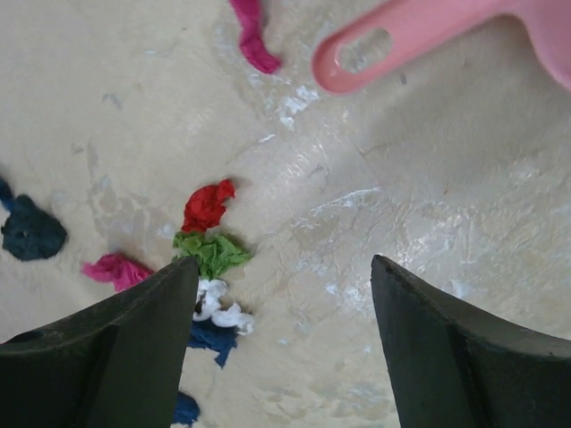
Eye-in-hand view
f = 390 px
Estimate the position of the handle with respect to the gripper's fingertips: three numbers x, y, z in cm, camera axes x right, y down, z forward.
(5.9, -10.9, 1.3)
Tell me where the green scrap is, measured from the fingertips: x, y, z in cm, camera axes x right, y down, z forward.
(-4.9, 0.1, 14.9)
